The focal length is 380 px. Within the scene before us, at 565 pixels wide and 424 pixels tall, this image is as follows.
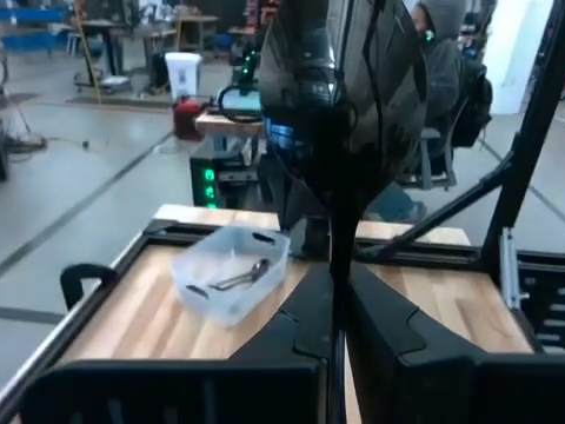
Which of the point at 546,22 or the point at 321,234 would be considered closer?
the point at 321,234

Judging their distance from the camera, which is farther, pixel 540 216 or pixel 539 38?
pixel 539 38

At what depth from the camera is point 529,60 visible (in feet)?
14.718

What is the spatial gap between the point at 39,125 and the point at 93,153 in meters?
1.168

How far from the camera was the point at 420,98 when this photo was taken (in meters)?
0.091

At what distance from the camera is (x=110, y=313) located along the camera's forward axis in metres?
0.657

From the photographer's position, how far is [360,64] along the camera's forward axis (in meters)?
0.085

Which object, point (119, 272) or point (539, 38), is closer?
point (119, 272)

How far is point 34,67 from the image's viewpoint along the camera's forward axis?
5.800 meters

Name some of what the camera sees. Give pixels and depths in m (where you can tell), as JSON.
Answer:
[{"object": "clear tub", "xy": [195, 265]}, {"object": "table", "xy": [393, 309], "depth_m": 0.074}, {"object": "shiny silver spoon", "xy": [243, 279]}]

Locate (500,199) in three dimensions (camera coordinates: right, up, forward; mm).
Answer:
(414, 23, 699)

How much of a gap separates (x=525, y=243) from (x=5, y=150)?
4135 millimetres

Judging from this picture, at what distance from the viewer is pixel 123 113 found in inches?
192.12

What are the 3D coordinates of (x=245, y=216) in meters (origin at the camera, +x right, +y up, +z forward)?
(-0.091, -0.010, 0.953)

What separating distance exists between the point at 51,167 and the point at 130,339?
3353 mm

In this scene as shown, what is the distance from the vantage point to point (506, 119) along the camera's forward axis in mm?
4752

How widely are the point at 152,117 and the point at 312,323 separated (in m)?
5.083

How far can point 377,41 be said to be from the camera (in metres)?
0.084
